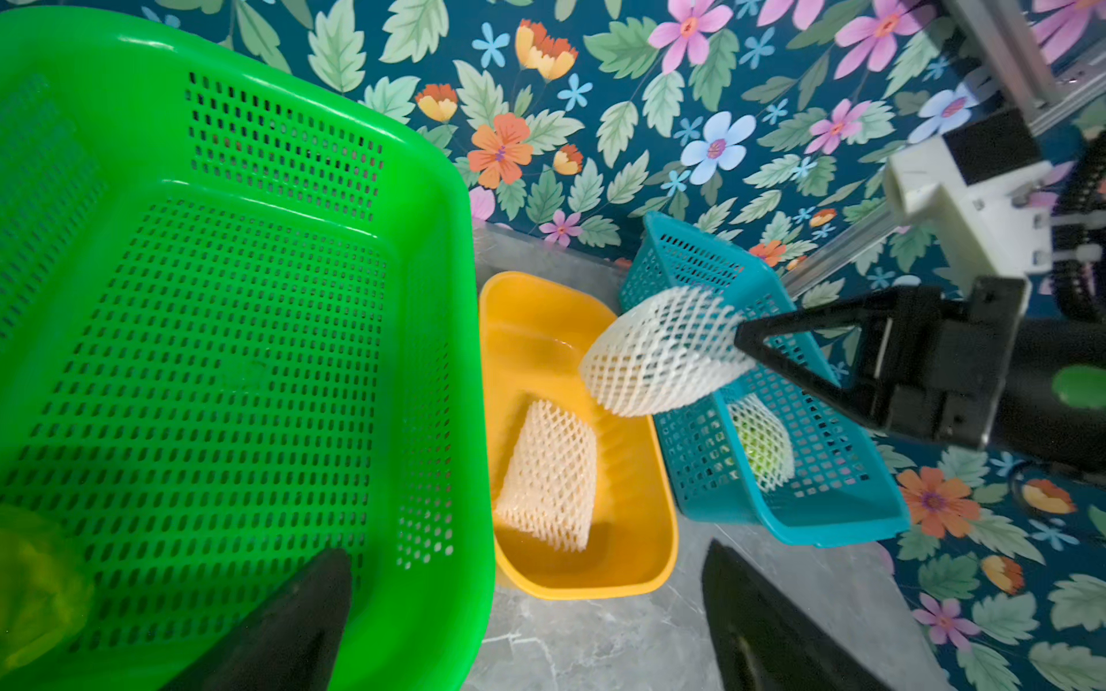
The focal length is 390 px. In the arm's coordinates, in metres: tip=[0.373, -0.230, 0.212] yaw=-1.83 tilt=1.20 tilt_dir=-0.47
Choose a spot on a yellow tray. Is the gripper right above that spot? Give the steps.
Yellow tray: at (543, 322)
Spot straight below the gripper: (376, 633)
Error right in the image ≈ 0.100 m
Error up in the image ≈ 0.250 m
Image right, in the arm's axes = (cos(yaw), sin(yaw)) = (cos(-1.83), sin(-1.83)) = (-0.256, -0.967)
Image up, in the arm's axes = (-sin(yaw), cos(yaw)) = (0.967, -0.256)
Move = error right × image right + error up × image up = 0.100 × (-0.256, -0.967) + 0.250 × (0.967, -0.256) = (0.216, -0.161) m
Goal = tip + move = (0.373, -0.230) + (0.216, -0.161) = (0.589, -0.391) m
Length of the move = √(0.216² + (-0.161)²) = 0.269 m
Lined up (within 0.02 m)? 0.269 ≥ 0.02, so no
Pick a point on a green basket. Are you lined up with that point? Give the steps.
Green basket: at (243, 404)
Spot straight below the gripper: (376, 633)
Error right in the image ≈ -0.113 m
Error up in the image ≈ 0.113 m
Image right, in the arm's axes = (cos(yaw), sin(yaw)) = (cos(-1.83), sin(-1.83)) = (-0.256, -0.967)
Image up, in the arm's axes = (-sin(yaw), cos(yaw)) = (0.967, -0.256)
Move = error right × image right + error up × image up = -0.113 × (-0.256, -0.967) + 0.113 × (0.967, -0.256) = (0.138, 0.080) m
Goal = tip + move = (0.373, -0.230) + (0.138, 0.080) = (0.511, -0.150) m
Length of the move = √(0.138² + 0.080²) = 0.160 m
Lined up (within 0.02 m)? 0.160 ≥ 0.02, so no
